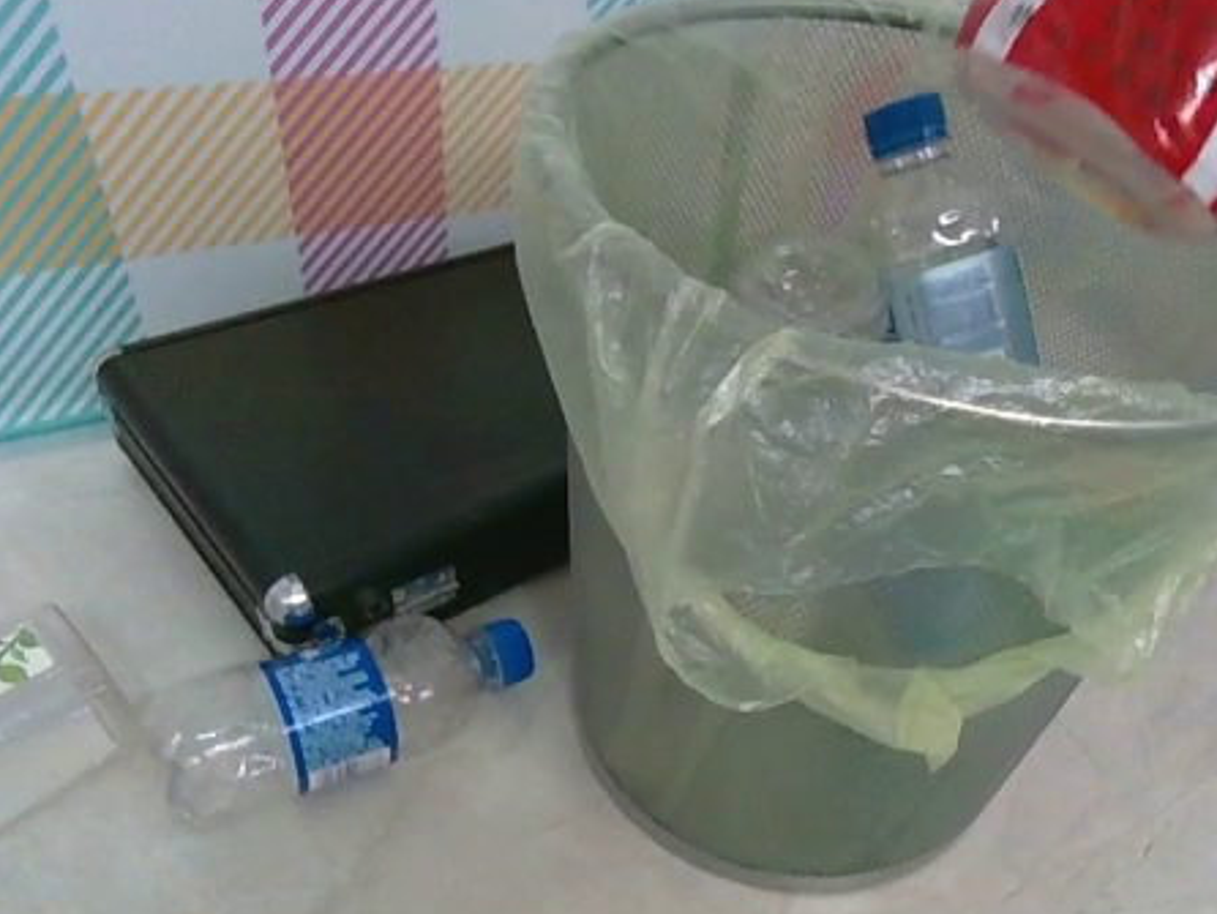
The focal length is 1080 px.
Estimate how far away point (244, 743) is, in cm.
40.9
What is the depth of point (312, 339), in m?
0.56
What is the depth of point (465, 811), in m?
0.46
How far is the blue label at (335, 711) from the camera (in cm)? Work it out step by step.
Real span ≈ 5.3 cm
Edge pixels: (316, 649), (355, 774)
Span in pixels = √((355 - 316)² + (774 - 649)²) = 131 px
Distance from the camera = focal length · real span / span in pixels = 1080 · 5.3 / 131 = 43.7 cm
